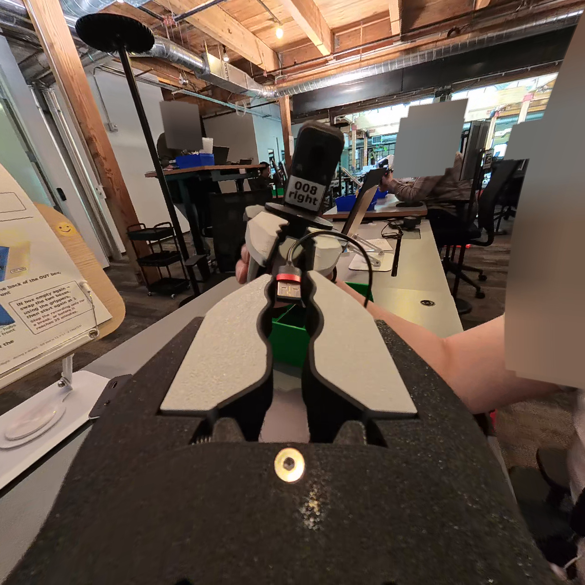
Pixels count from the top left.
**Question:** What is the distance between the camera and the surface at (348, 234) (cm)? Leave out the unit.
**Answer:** 92.7

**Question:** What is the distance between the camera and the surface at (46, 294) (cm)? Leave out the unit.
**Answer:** 36.8

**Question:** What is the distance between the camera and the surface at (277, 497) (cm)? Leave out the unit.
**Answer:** 4.5

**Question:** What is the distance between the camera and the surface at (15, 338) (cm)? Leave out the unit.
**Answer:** 33.1

